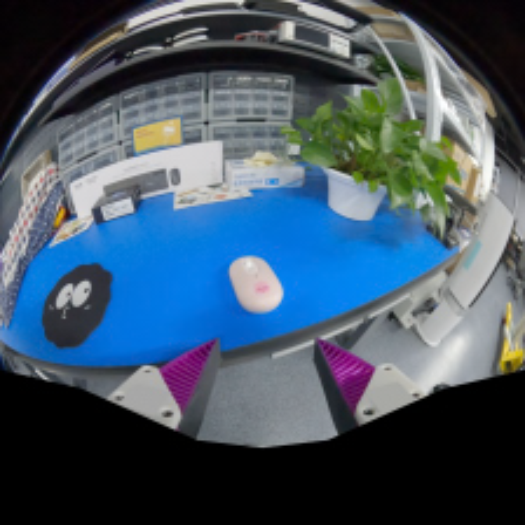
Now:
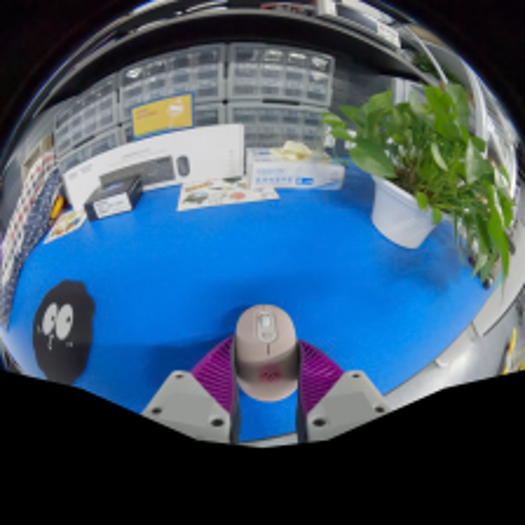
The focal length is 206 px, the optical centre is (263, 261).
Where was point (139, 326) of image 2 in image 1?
[154, 282]
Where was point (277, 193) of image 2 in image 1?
[251, 192]
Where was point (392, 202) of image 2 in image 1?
[339, 185]
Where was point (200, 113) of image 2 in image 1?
[187, 133]
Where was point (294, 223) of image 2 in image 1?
[265, 211]
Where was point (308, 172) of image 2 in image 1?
[274, 174]
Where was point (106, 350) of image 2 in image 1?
[125, 303]
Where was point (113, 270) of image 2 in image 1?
[127, 252]
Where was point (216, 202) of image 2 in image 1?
[204, 202]
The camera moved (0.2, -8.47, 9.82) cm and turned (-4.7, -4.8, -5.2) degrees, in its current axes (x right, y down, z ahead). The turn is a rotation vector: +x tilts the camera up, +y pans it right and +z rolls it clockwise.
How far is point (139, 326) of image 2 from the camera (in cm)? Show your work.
Same point in image 1: (154, 282)
Lens distortion: too large to triangulate
Depth by eye: about 20.6 cm
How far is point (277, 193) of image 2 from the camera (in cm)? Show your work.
Same point in image 1: (251, 192)
Lens distortion: small
Without the rotation = (251, 192) rotated by (4.7, 4.8, 5.2) degrees = (275, 173)
Disparity in y = 173 - 193 = -20 px
Pixels from centre = 173 - 261 = -88 px
Depth = (focal length * move down - pixels from centre * move ahead) / disparity = (206 * (-8.47) - (-88) * 9.82) / (-20) = (-1744.82 - (-864.16)) / (-20) = -880.66 / (-20) = 44.0 cm
